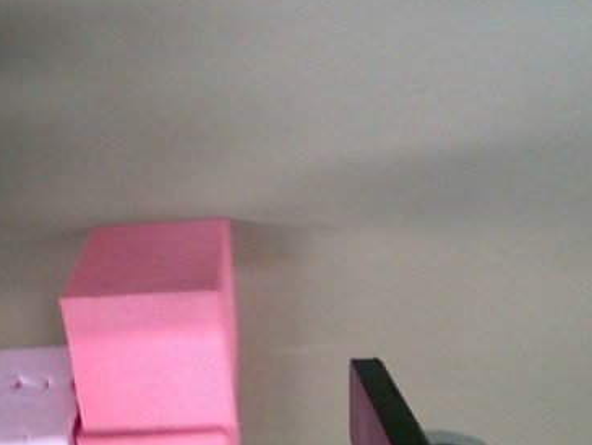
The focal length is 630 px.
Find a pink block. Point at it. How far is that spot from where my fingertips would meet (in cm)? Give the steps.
Where the fingertips would meet: pixel (167, 367), depth: about 16.4 cm
Pink block: pixel (148, 311), depth: about 21.9 cm
Ahead = object depth - fingertip depth = 21.9 - 16.4 = 5.5 cm
Right of the fingertips: about -1.0 cm
Down from the fingertips: about 0.0 cm
Total distance = sqrt(ahead^2 + right^2 + down^2) = sqrt(5.5^2 + (-1.0)^2 + 0.0^2) = 5.6 cm
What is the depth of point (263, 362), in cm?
30.0
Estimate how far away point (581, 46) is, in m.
0.241
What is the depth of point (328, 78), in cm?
25.1
